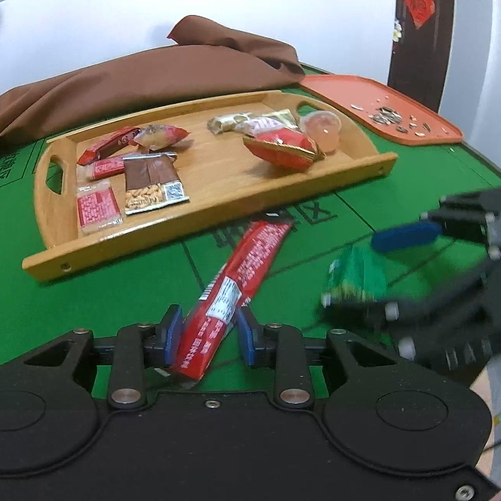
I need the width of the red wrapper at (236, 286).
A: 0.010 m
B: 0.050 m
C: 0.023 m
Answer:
C: 0.023 m
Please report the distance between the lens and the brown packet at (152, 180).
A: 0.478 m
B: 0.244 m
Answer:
B: 0.244 m
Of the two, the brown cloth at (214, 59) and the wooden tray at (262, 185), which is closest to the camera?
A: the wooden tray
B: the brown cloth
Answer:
A: the wooden tray
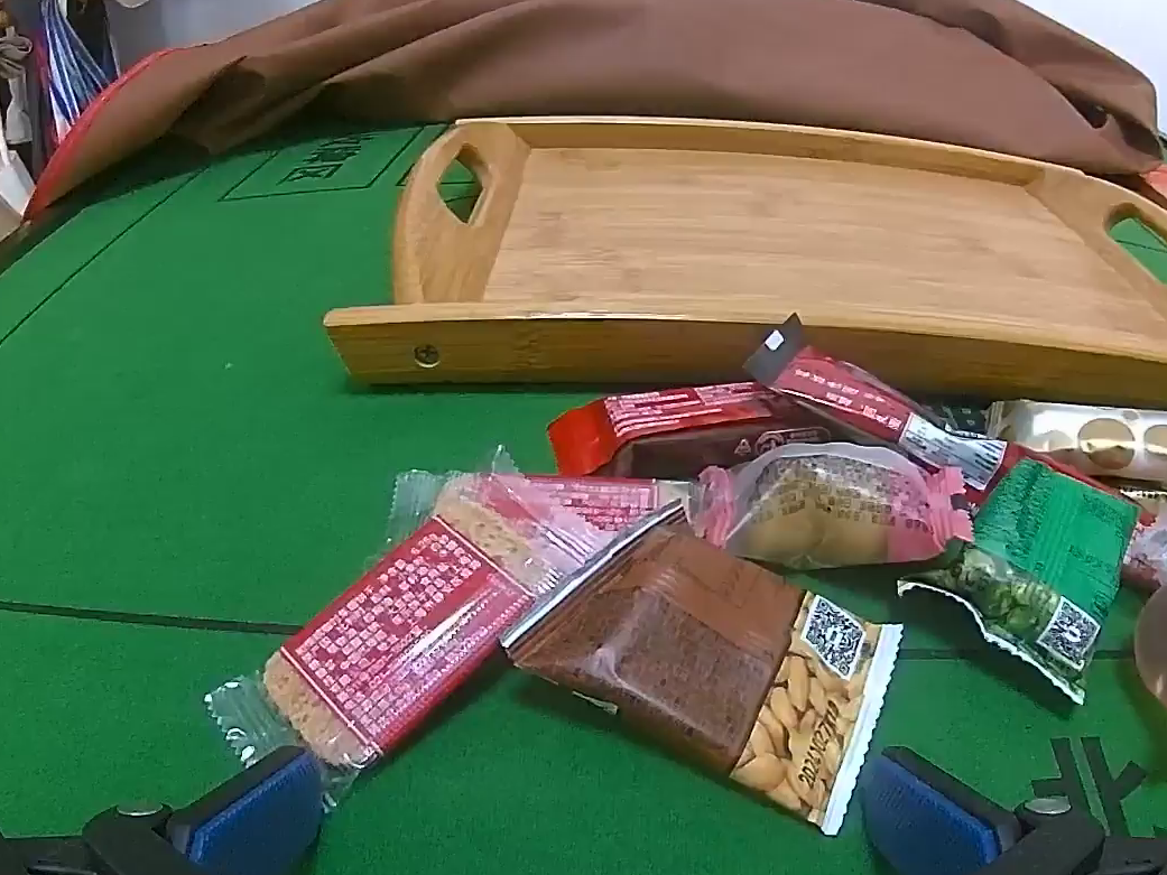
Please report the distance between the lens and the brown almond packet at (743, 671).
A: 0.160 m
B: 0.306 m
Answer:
A: 0.160 m
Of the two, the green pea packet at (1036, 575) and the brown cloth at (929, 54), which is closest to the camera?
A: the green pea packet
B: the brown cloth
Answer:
A: the green pea packet
